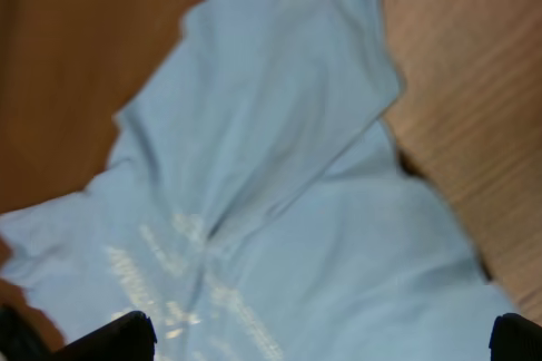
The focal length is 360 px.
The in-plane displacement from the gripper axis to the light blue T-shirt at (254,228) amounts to 70 mm to the left and 107 mm down.
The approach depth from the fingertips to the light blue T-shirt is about 247 mm.
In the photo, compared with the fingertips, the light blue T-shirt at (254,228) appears higher.
